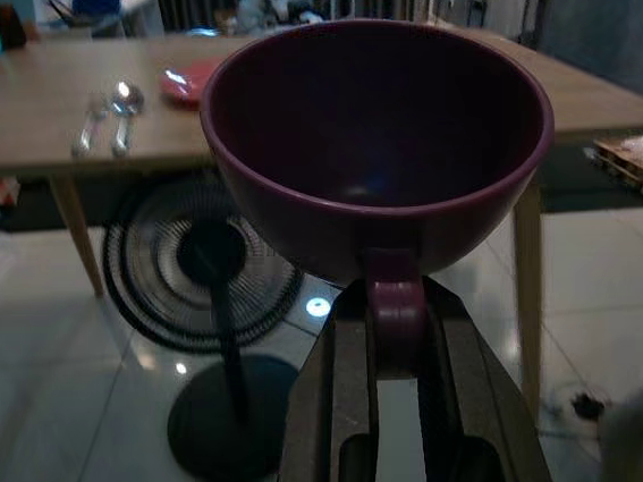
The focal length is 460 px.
What's the depth to point (591, 434)?

954 mm

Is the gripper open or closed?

Closed on a handle

I want to know how far point (248, 205) is from the camera.

103 mm

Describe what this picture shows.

A gripper holds a dark purple cup or bowl by its handle in front of a wooden table, with a black fan standing on the tiled floor.

depth check: point (152, 368) beyond the bowl at pixel (377, 153)?

Yes

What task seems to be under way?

Moving a purple cup or bowl

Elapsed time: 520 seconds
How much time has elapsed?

520 seconds have elapsed.

